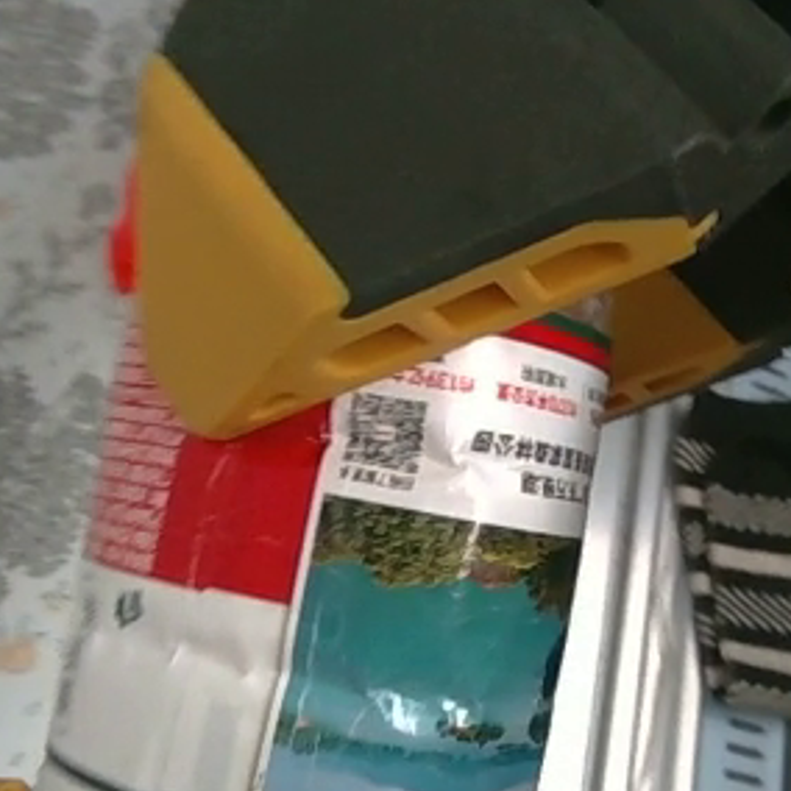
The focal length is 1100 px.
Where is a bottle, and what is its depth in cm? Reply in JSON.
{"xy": [285, 789], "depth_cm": 12.2}
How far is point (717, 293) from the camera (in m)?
0.168
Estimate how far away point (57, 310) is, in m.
0.479
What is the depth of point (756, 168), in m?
0.107
